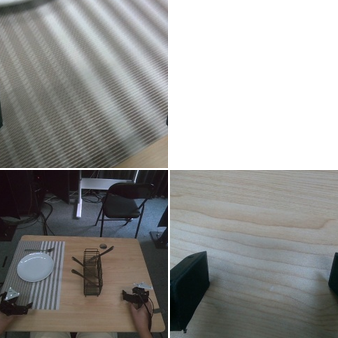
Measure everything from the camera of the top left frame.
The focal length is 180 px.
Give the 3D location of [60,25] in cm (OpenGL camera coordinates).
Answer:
(-2.1, 5.3, -15.6)

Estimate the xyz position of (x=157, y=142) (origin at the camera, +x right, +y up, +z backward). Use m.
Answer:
(0.048, -0.038, -0.118)

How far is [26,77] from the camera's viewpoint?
0.129 m

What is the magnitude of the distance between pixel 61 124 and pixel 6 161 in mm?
40

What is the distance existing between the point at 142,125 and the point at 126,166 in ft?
0.095

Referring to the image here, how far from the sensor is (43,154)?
4.19 inches

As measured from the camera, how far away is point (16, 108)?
0.385 feet

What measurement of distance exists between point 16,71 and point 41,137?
0.055m

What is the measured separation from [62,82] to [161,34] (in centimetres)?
10.1

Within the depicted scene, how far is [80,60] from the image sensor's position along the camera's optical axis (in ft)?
0.461

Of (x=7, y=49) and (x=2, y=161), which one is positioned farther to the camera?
(x=7, y=49)

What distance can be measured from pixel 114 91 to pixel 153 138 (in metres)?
0.040

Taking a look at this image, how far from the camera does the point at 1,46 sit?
139mm

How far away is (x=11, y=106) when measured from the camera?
11.8cm

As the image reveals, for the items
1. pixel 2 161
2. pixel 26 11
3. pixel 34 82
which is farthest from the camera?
pixel 26 11

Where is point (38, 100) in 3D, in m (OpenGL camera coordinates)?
(-0.033, -0.012, -0.122)

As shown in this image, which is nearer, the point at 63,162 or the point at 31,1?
the point at 63,162

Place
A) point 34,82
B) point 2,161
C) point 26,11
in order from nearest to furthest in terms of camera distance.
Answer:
point 2,161 < point 34,82 < point 26,11

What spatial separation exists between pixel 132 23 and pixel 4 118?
135 millimetres

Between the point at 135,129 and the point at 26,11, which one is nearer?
the point at 135,129

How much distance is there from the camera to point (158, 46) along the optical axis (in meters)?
0.155

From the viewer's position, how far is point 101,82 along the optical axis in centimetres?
13.4

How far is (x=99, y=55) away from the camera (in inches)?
5.69
